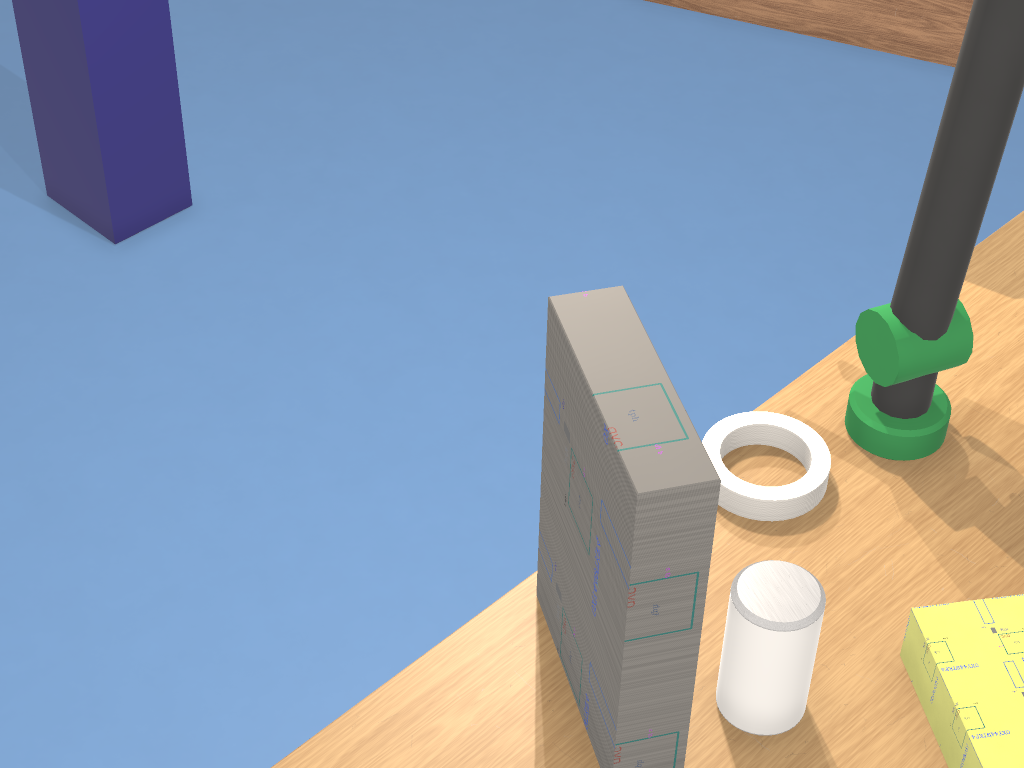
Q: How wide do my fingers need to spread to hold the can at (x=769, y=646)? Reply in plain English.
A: Side to side, the width of the can at (x=769, y=646) is about 0.07m.
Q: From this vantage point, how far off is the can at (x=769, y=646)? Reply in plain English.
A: In this image, the depth of the can at (x=769, y=646) is roughly 1.26m.
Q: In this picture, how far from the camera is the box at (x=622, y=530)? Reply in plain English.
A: The camera is separated from the box at (x=622, y=530) by 1.14m.
